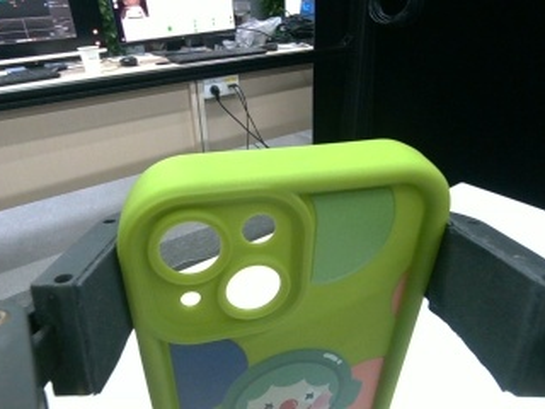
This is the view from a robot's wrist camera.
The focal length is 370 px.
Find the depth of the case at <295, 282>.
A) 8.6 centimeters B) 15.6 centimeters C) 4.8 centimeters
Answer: A) 8.6 centimeters
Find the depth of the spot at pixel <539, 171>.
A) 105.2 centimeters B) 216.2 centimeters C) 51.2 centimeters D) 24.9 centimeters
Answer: A) 105.2 centimeters
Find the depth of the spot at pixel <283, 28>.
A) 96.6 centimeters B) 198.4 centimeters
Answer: B) 198.4 centimeters
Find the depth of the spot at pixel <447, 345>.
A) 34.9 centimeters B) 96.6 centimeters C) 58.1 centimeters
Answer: A) 34.9 centimeters
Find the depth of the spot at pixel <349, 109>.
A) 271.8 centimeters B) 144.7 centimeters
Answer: B) 144.7 centimeters
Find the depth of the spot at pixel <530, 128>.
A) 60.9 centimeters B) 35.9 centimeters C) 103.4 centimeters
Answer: C) 103.4 centimeters
